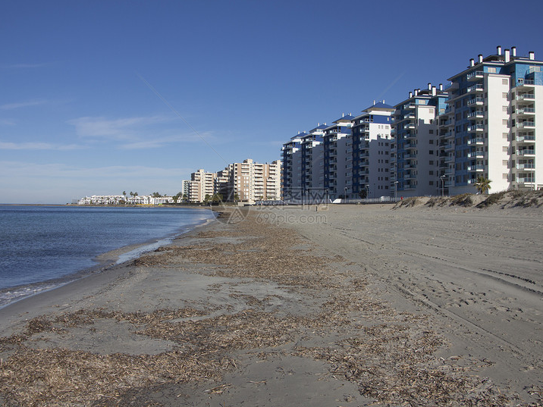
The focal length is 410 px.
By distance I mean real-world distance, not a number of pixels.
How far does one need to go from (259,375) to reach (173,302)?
5.04 metres

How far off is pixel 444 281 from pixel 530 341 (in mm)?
4539

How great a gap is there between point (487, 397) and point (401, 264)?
31.7ft

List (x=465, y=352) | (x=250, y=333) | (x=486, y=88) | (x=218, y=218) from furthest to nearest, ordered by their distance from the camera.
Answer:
(x=218, y=218) > (x=486, y=88) > (x=250, y=333) > (x=465, y=352)

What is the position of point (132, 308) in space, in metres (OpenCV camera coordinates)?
(-3.12, 2.36, 9.04)

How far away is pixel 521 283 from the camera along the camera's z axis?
9657mm

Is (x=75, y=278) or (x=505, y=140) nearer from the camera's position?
(x=75, y=278)

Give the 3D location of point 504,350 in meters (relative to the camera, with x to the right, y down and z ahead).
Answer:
(3.27, 2.07, 5.69)

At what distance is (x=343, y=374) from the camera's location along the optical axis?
5080 millimetres

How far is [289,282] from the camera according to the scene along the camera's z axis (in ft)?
39.0

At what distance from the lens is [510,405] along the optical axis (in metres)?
4.17

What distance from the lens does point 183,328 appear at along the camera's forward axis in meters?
7.32

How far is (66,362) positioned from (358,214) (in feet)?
162

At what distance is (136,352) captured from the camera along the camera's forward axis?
19.8 ft

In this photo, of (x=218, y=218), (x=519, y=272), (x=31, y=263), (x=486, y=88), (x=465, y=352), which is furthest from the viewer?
(x=218, y=218)

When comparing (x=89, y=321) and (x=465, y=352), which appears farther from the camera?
(x=89, y=321)

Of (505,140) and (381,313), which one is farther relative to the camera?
(505,140)

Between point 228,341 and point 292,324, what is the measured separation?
56.4 inches

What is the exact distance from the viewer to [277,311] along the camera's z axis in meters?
8.38

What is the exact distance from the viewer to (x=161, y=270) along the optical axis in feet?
49.8

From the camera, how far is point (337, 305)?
8.73m

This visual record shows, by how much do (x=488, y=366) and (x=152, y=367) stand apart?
14.3 ft

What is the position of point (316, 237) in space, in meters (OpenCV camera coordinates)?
(3.01, 2.30, 27.10)
